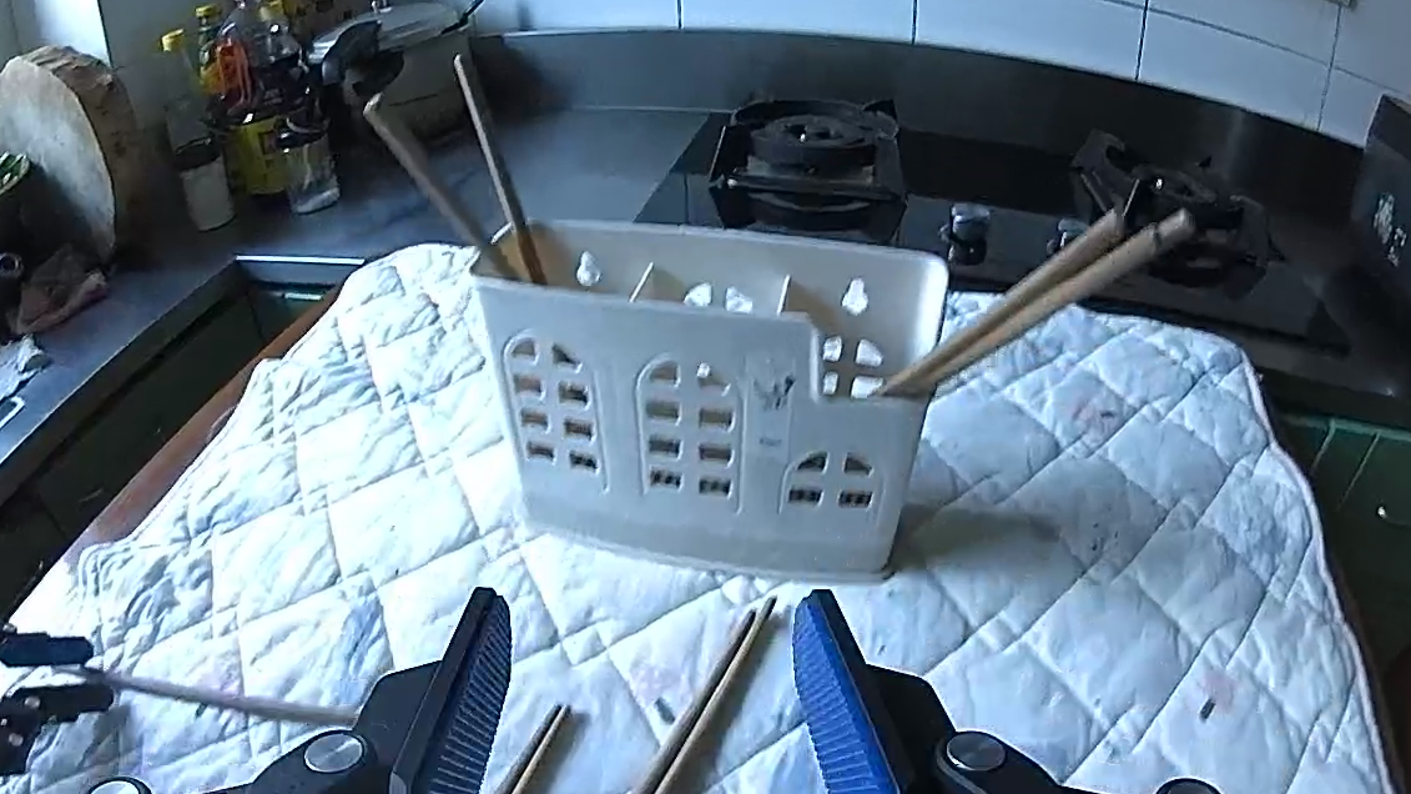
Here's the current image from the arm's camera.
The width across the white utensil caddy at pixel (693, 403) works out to 18 cm.
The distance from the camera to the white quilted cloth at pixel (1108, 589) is 33 cm.
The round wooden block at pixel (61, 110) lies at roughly 63 cm from the camera.
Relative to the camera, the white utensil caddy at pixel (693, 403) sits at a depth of 31 cm.
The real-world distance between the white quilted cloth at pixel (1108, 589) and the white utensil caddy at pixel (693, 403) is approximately 23 cm.
